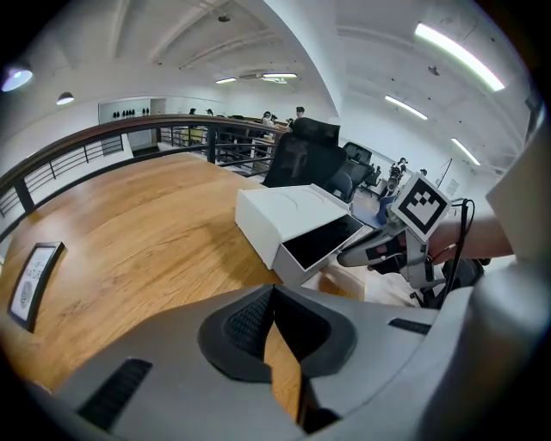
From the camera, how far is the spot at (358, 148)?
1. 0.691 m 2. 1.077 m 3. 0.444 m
2
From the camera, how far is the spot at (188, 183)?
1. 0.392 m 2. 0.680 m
1
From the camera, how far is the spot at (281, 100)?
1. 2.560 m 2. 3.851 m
2
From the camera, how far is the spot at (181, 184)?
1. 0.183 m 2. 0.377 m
2
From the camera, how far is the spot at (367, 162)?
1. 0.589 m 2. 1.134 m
2
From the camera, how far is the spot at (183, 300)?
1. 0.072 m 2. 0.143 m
2
